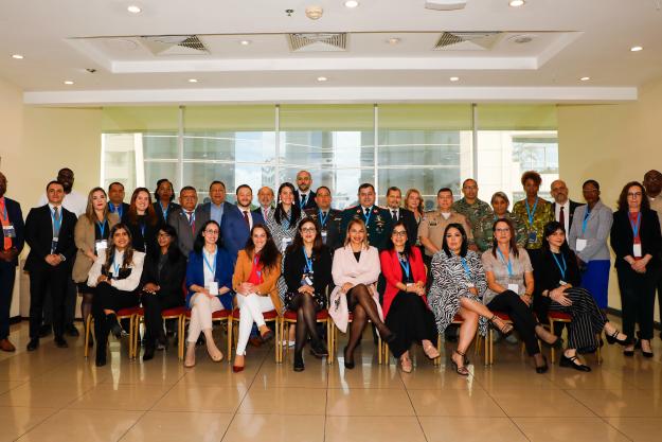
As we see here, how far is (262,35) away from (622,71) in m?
4.54

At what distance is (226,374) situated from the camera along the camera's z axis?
454 cm

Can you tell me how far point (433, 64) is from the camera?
260 inches

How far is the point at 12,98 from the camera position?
7.46 m

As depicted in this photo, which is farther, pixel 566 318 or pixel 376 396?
pixel 566 318

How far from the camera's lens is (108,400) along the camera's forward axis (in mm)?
3793

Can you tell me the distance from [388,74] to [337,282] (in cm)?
313

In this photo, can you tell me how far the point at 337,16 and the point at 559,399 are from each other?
3856 millimetres

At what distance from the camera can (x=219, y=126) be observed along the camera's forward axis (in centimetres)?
920

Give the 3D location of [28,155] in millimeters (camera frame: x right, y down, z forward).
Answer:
(-4549, -986, 7992)

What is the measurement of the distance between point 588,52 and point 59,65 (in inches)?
246

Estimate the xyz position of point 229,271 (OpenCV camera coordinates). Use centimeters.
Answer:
(-101, 51, 529)

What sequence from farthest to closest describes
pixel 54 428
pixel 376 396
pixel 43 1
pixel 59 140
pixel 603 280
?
pixel 59 140 > pixel 603 280 > pixel 43 1 > pixel 376 396 > pixel 54 428

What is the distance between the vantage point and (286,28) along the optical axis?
17.8 feet

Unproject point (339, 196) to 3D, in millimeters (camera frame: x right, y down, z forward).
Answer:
(148, -426, 9305)

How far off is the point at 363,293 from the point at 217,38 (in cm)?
328

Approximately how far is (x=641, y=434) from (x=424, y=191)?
6.23m

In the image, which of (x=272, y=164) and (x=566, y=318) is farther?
(x=272, y=164)

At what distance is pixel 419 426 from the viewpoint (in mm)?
3316

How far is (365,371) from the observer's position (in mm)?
4660

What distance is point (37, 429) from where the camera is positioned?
3223 mm

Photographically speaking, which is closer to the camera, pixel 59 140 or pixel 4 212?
pixel 4 212

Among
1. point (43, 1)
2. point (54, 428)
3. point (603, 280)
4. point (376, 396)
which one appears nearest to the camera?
point (54, 428)
